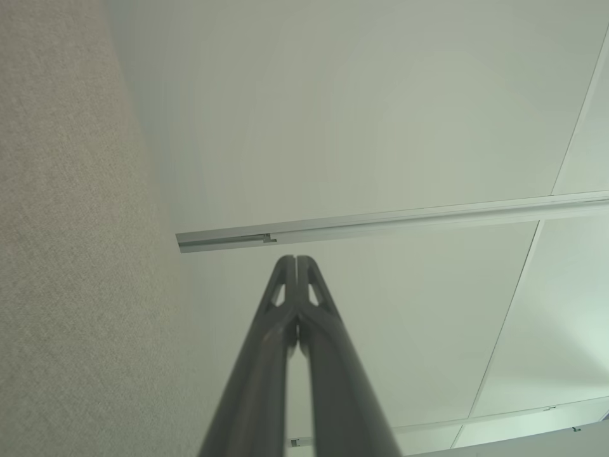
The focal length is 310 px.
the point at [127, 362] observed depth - 10.6 inches
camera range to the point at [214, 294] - 35.8 inches
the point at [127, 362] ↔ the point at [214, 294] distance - 25.7 inches
